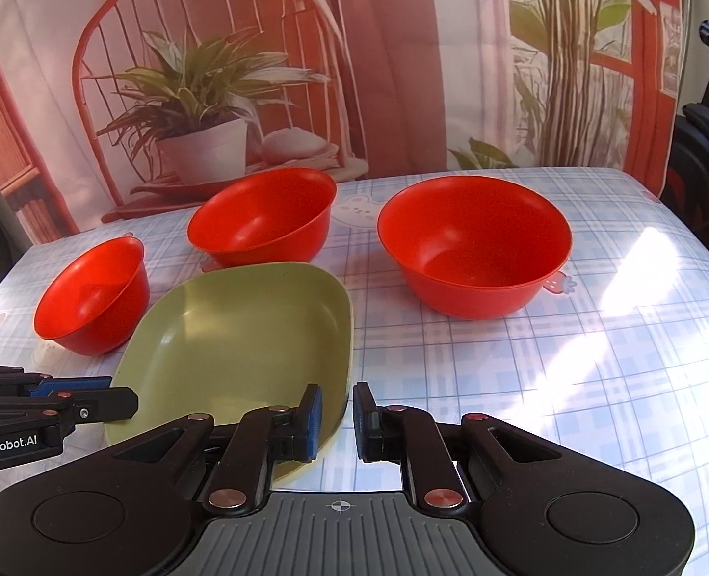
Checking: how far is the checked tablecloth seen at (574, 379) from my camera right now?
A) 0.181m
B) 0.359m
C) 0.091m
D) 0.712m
A
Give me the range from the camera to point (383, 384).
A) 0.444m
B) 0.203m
B
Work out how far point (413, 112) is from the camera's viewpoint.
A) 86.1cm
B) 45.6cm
B
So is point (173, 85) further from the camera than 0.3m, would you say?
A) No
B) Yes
B
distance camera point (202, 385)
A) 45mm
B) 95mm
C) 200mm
C
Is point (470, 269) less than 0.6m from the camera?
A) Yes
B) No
A
